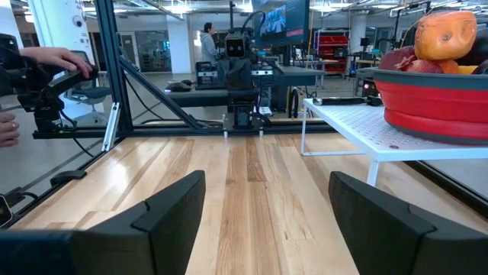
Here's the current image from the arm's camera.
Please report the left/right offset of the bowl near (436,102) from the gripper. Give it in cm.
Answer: 20.2 right
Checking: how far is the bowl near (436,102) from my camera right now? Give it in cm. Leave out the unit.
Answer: 27.2
